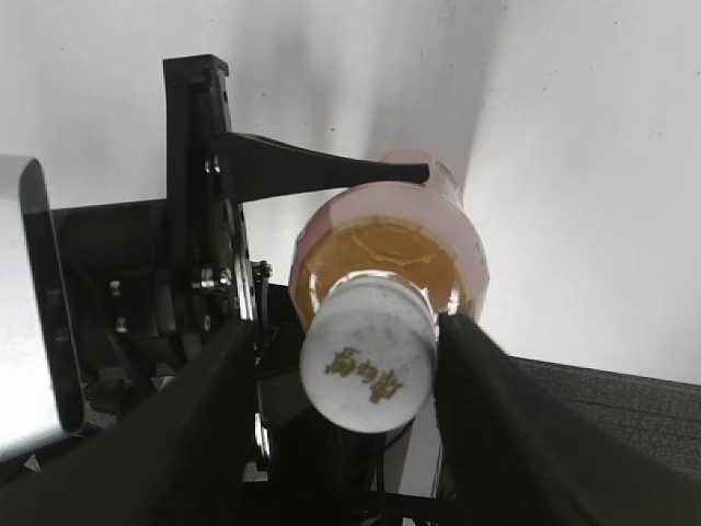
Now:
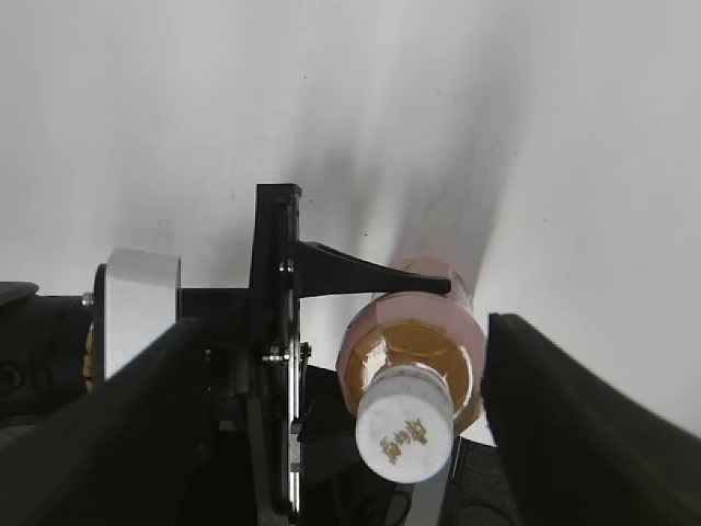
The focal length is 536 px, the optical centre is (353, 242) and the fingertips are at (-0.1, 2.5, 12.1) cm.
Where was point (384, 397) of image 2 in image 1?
[338, 319]
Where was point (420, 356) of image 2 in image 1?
[389, 264]
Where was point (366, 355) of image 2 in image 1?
[318, 268]
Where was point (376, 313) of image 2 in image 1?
[330, 215]
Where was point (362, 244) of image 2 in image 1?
[329, 141]
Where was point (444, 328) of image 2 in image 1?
[419, 224]
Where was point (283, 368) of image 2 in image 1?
[223, 295]
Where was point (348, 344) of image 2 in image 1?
[298, 257]
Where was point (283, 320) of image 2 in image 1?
[215, 235]
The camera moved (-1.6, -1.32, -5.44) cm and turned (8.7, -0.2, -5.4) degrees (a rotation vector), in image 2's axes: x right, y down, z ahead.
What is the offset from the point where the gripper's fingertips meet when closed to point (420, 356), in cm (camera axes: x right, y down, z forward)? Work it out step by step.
Same point in image 1: (389, 264)
Lens distortion: small
Without the rotation = (389, 264) rotated by (-8.7, 0.2, 5.4) degrees = (385, 350)
Shift in x = 385 - 420 = -35 px
Pixels from centre = 385 - 353 = 32 px
Depth = (focal length · move right - pixels from centre · move ahead) / shift = (536 · (-1.6) - 32 · (-5.44)) / (-35) = (-857.6 - (-174.08)) / (-35) = -683.52 / (-35) = 19.5 cm
Right of the camera = (x - centre x) · depth / focal length = (420 - 353) · 19.5 / 536 = 2.4 cm
Down from the camera = (y - centre y) · depth / focal length = (356 - 242) · 19.5 / 536 = 4.1 cm
Offset = (right, down, depth) - fingertips = (2.4, 4.1, 19.5) - (-0.1, 2.5, 12.1) = (2.5, 1.6, 7.4) cm
If I closed now, would that point be between the fingertips? no
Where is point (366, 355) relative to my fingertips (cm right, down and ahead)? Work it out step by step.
Same point in image 1: (318, 268)
Lens distortion: small
Without the rotation = (318, 268) rotated by (-8.7, 0.2, 5.4) degrees = (313, 347)
Shift in x = 313 - 366 = -53 px
Pixels from centre = 313 - 353 = -40 px
Depth = (focal length · move right - pixels from centre · move ahead) / shift = (536 · (-1.6) - (-40) · (-5.44)) / (-53) = (-857.6 - 217.6) / (-53) = -1075.2 / (-53) = 20.3 cm
Right of the camera = (x - centre x) · depth / focal length = (366 - 353) · 20.3 / 536 = 0.5 cm
Down from the camera = (y - centre y) · depth / focal length = (355 - 242) · 20.3 / 536 = 4.3 cm
Offset = (right, down, depth) - fingertips = (0.5, 4.3, 20.3) - (-0.1, 2.5, 12.1) = (0.6, 1.8, 8.2) cm
If I closed now, would that point be between the fingertips? no
